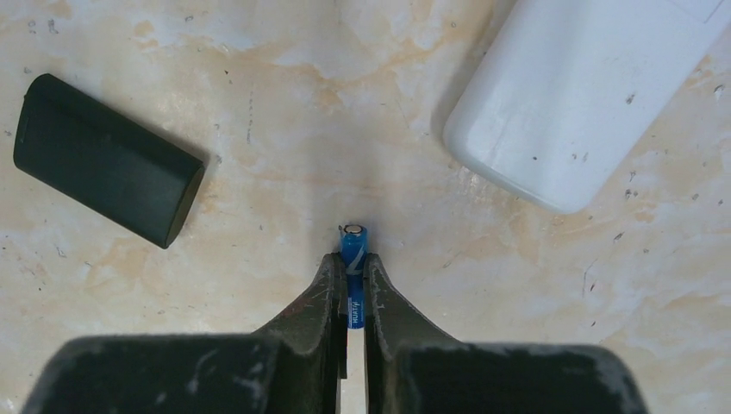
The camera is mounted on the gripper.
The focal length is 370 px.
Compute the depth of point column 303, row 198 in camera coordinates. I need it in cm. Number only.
14.2
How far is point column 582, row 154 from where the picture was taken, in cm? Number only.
11.5
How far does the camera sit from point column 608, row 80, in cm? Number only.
10.7
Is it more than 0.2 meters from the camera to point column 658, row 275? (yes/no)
no
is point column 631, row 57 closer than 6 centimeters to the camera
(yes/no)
no
